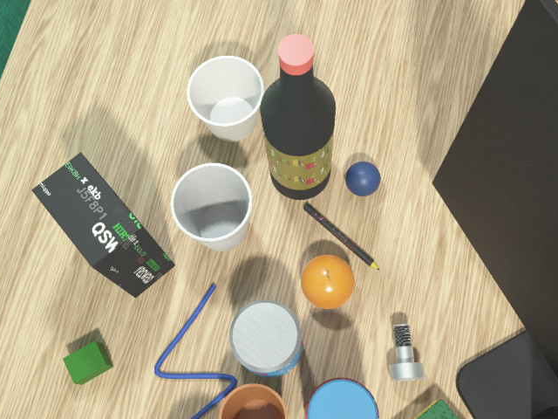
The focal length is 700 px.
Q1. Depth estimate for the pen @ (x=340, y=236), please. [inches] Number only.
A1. 33.3

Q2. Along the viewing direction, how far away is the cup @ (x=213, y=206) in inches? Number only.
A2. 34.2

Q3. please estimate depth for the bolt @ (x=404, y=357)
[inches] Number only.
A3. 30.8

